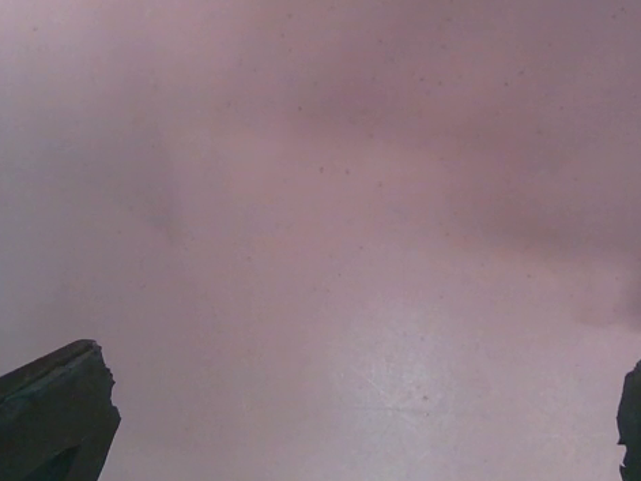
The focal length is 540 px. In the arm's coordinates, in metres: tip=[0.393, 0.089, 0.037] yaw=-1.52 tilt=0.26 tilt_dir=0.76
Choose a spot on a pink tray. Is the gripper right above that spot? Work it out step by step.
Pink tray: pixel (377, 156)
Going straight down, the gripper lands at: (388, 320)
Error right in the image ~ -0.002 m
Error up in the image ~ 0.036 m
Image right, in the arm's axes = (cos(yaw), sin(yaw)) = (cos(-1.52), sin(-1.52)) = (0.051, -0.999)
Image up, in the arm's axes = (-sin(yaw), cos(yaw)) = (0.999, 0.051)
Move = error right * image right + error up * image up = -0.002 * (0.051, -0.999) + 0.036 * (0.999, 0.051) = (0.036, 0.004) m
Target = tip + move = (0.393, 0.089) + (0.036, 0.004) = (0.429, 0.093) m
Length of the move = sqrt(0.036**2 + 0.004**2) = 0.036 m
Lined up (within 0.02 m)? 0.036 >= 0.02, so no
